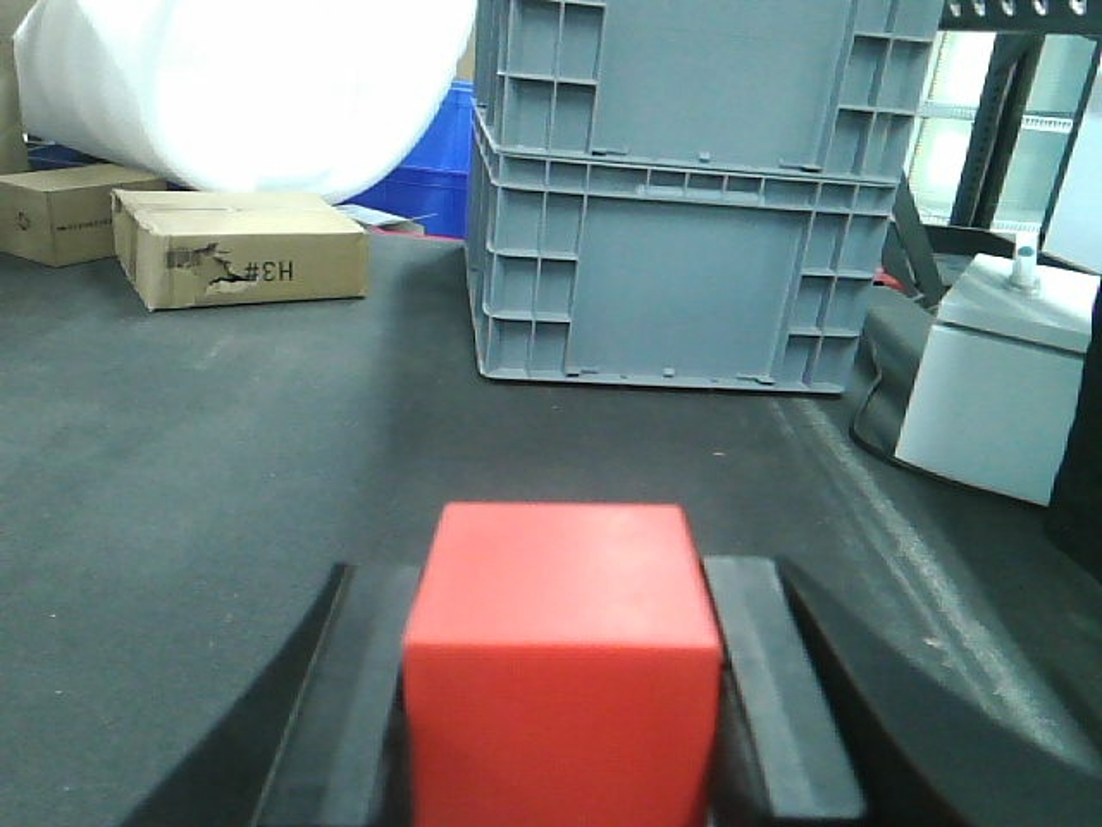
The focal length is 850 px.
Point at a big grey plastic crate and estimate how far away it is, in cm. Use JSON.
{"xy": [689, 192], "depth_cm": 79.8}
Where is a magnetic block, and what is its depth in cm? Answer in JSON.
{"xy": [563, 691], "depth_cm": 8.8}
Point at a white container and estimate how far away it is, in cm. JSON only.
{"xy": [999, 381], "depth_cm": 69.0}
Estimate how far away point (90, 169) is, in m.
1.146
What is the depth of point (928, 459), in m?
0.737
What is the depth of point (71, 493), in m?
0.599
